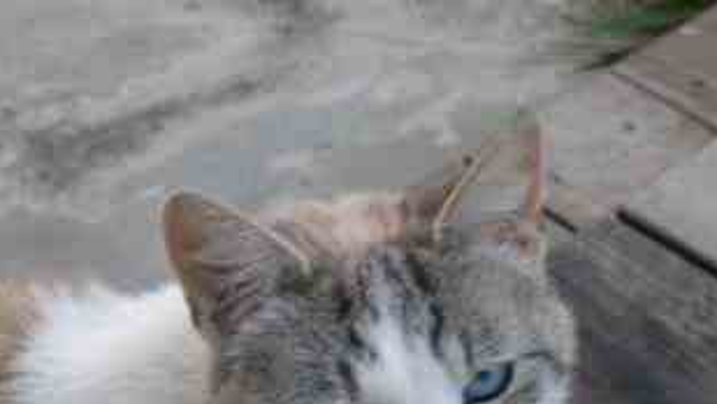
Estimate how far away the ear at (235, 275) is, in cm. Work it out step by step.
Edge pixels: (172, 195), (261, 304)
Physical span: about 4.3 cm
Span in pixels = sqrt((261 - 172)^2 + (304 - 195)^2) = 141 px
Focal length: about 1880 px
Distance = focal length * physical span / span in pixels = 1880 * 4.3 / 141 = 57.3 cm
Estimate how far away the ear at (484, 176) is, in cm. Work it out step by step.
Edge pixels: (405, 195), (546, 195)
Physical span: about 4.3 cm
Span in pixels = 546 - 405 = 141 px
Distance = focal length * physical span / span in pixels = 1880 * 4.3 / 141 = 57.3 cm
